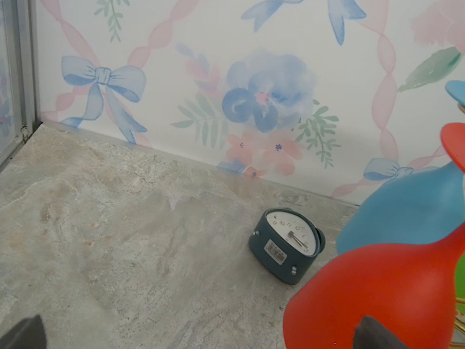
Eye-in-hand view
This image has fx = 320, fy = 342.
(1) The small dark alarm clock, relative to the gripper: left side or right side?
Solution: right
